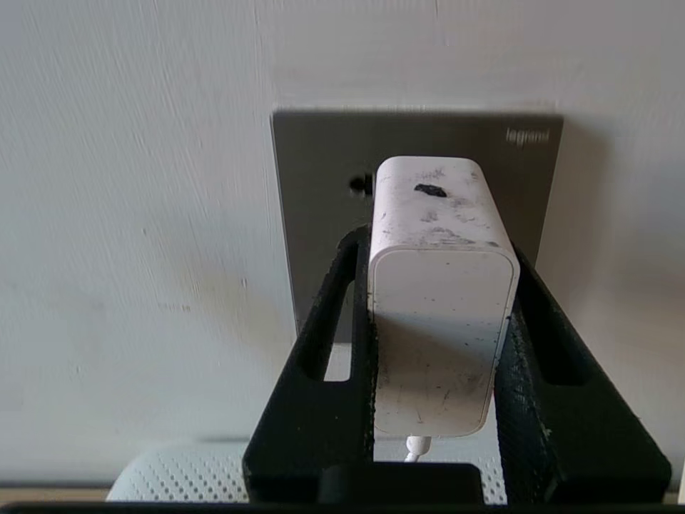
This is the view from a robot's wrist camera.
the dark grey wall socket located at [322, 186] distance from viewpoint	0.165 m
pixel [502, 143] vs the white adapter located at [440, 335] farther	pixel [502, 143]
depth at pixel [84, 145]	0.174 m
3D dist the white adapter located at [440, 335] to the dark grey wall socket located at [322, 186]	0.083 m
pixel [454, 148] distance from viewpoint	0.156 m
nearest pick (pixel [128, 370], pixel [103, 68])	pixel [103, 68]
more distant of pixel [195, 402] / pixel [452, 130]	pixel [195, 402]
